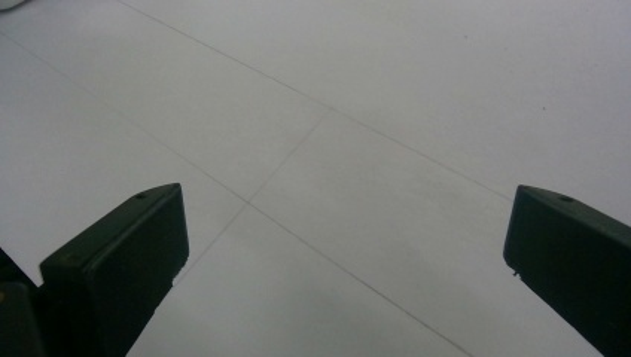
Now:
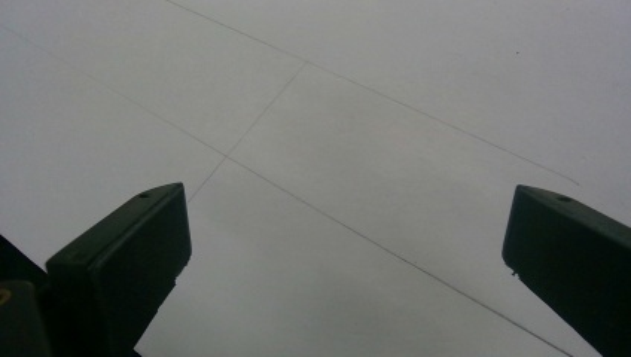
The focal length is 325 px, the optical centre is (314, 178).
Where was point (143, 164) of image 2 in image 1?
hidden
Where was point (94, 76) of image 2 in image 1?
[123, 114]
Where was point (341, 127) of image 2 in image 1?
[364, 178]
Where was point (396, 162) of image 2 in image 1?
[419, 218]
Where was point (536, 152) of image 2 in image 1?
hidden
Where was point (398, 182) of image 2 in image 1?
[420, 239]
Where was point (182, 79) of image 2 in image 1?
[207, 121]
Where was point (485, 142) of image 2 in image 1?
[512, 201]
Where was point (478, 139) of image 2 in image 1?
[504, 197]
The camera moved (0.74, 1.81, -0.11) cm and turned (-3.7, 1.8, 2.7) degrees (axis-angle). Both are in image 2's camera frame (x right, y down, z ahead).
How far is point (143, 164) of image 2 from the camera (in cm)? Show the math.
In image 1: hidden, so can't triangulate
Depth by eye ≈ 20.3 cm
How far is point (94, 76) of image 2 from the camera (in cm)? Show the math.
In image 1: (123, 114)
Lens distortion: small
Without the rotation = (123, 114) rotated by (3.7, -1.8, -2.7) degrees = (103, 100)
Parallax in y = 100 − 76 = 24 px
Pixels from centre = 100 − 178 = -78 px
Depth = (focal length × move down − pixels from centre × move ahead) / parallax = (325 × 1.81 − (-78) × (-0.11)) / 24 = (588.25 − 8.58) / 24 = 579.67 / 24 = 24.2 cm
